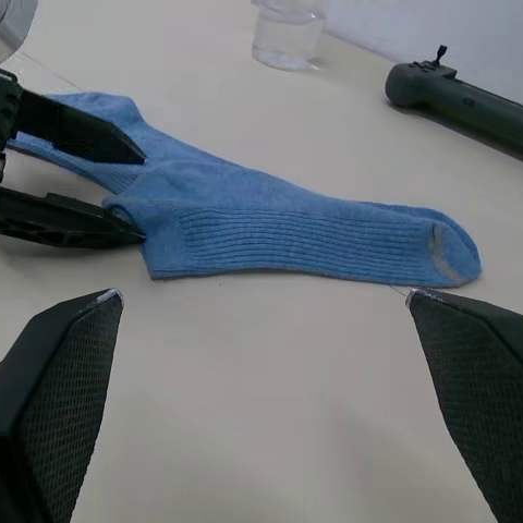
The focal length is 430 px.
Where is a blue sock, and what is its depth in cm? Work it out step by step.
Pixel: (215, 217)
Endpoints: (15, 141), (402, 284)
Size in pixels = sqrt((402 - 15)^2 + (284 - 141)^2) = 413 px
Real size: about 25.0 cm
Distance = focal length * real size / size in pixels = 430 * 25.0 / 413 = 26.0 cm
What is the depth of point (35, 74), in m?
0.35
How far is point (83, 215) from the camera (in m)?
0.20
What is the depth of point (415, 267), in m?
0.26
